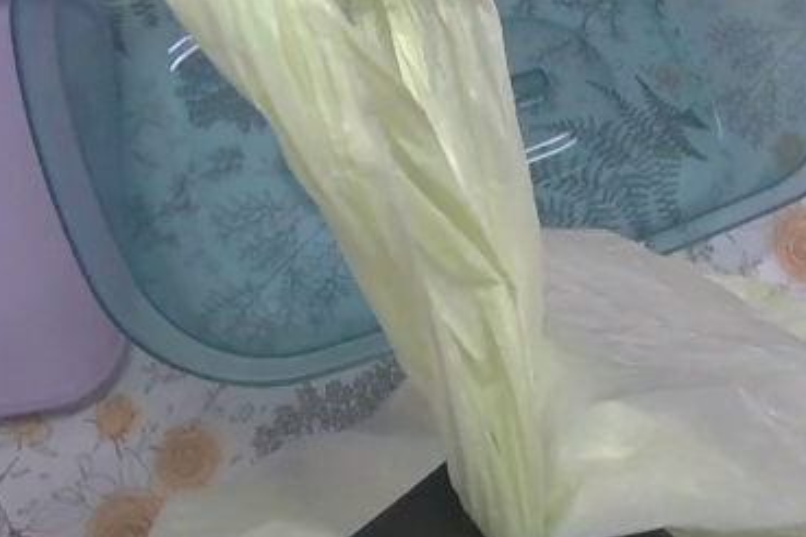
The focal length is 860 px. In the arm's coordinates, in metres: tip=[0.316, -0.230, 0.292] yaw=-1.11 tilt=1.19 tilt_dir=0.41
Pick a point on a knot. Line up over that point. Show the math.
Knot: pixel (398, 180)
Where the gripper would land: (449, 528)
Offset right in the image ~ -0.022 m
Offset up in the image ~ 0.015 m
Image right, in the arm's axes = (cos(yaw), sin(yaw)) = (cos(-1.11), sin(-1.11)) = (0.445, -0.896)
Image up, in the arm's axes = (-sin(yaw), cos(yaw)) = (0.896, 0.445)
Move = offset right * image right + offset up * image up = -0.022 * (0.445, -0.896) + 0.015 * (0.896, 0.445) = (0.004, 0.026) m
Goal = tip + move = (0.316, -0.230) + (0.004, 0.026) = (0.320, -0.204) m
Length of the move = sqrt(0.004**2 + 0.026**2) = 0.026 m
Lined up to begin with (within 0.02 m)? 0.026 >= 0.02, so no
